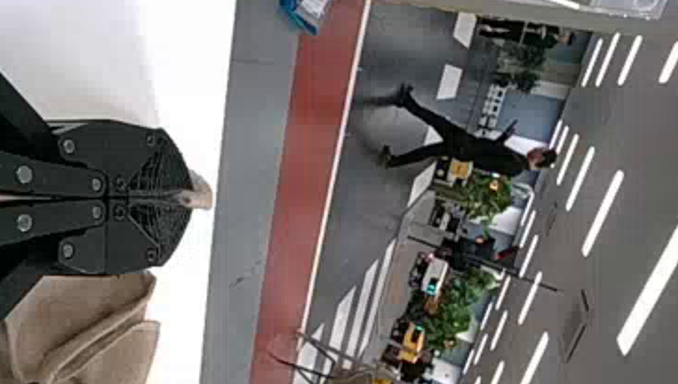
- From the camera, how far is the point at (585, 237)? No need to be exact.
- 6.12 meters.
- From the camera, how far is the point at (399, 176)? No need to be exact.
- 5.64 meters.
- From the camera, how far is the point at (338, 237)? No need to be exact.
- 3.95 meters.
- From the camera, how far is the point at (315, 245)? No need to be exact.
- 3.42 meters.
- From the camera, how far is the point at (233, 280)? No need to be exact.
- 2.33 meters.
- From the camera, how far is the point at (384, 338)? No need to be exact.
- 8.89 meters.
